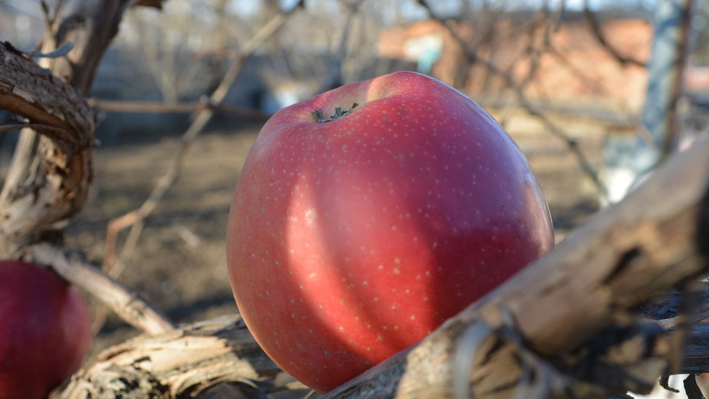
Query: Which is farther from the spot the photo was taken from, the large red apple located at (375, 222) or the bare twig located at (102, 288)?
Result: bare twig
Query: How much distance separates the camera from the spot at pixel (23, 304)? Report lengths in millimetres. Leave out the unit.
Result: 277
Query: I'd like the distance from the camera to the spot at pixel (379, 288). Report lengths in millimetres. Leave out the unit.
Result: 184
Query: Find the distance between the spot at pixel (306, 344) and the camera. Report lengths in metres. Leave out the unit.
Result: 0.195
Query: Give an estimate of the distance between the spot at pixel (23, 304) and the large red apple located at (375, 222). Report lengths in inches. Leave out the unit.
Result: 5.8
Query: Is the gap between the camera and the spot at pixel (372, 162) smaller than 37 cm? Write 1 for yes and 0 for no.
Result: 1
